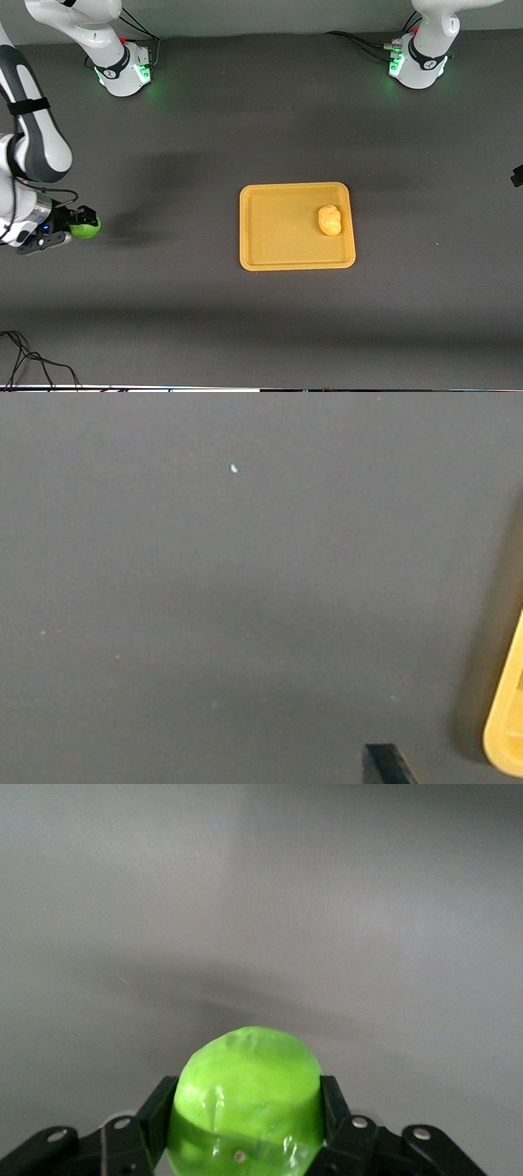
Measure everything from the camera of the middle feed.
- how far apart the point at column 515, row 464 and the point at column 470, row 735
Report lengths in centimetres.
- about 23.9 centimetres
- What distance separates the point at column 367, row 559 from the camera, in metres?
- about 0.578 metres
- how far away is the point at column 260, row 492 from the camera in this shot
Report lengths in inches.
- about 22.0 inches
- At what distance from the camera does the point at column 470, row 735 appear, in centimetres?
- about 62.3 centimetres
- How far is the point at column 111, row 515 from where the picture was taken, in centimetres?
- about 55.4 centimetres
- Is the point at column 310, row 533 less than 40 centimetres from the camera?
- no
